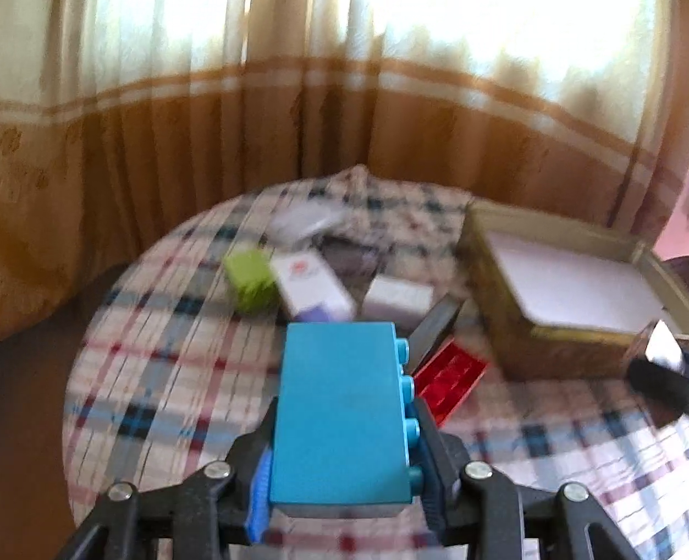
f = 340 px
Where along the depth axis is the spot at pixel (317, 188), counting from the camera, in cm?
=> 42.4 centimeters
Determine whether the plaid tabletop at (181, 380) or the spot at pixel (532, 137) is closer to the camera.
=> The plaid tabletop at (181, 380)
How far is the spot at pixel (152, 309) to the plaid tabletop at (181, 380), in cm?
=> 7.8 centimeters
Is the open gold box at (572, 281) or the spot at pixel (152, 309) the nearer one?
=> The spot at pixel (152, 309)
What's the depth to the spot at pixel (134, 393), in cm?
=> 17.0 centimeters
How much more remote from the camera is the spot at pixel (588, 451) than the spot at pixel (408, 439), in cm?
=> 7.3 centimeters
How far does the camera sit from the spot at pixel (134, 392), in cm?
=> 17.0 centimeters
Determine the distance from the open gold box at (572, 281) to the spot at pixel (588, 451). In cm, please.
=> 20.3 centimeters
